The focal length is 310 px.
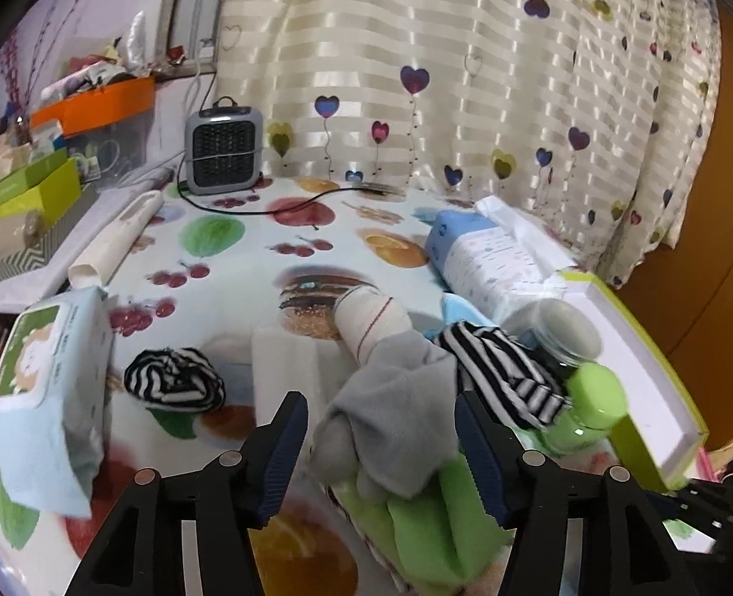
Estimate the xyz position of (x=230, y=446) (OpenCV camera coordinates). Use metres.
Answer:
(-0.084, 0.089, 0.161)

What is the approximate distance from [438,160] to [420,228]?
12.42 inches

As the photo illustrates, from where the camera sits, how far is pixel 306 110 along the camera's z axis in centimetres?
49.8

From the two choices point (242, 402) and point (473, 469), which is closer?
point (473, 469)

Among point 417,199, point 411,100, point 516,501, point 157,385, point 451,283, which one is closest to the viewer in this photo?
point 516,501

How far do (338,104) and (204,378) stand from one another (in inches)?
20.85

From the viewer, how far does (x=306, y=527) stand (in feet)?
0.43

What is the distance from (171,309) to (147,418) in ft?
0.34

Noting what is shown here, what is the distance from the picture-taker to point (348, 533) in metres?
0.13

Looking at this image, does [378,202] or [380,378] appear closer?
[380,378]

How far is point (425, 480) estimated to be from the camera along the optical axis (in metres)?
0.11

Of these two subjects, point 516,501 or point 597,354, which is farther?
point 597,354

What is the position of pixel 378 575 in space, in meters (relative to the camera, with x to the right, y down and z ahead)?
(0.004, 0.146, 0.115)

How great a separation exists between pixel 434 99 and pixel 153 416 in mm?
686

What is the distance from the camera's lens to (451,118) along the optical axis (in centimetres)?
55.6

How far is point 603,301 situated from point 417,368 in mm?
368

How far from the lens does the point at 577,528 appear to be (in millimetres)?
134

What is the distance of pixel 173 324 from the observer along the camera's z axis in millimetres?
223

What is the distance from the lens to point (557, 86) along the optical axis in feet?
1.53

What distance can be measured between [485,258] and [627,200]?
885mm

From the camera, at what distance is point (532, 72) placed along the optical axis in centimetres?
46.7

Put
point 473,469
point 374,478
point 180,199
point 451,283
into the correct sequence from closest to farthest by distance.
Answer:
point 473,469, point 374,478, point 451,283, point 180,199

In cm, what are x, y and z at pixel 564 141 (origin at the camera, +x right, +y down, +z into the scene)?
(49.7, -41.2, 60.0)
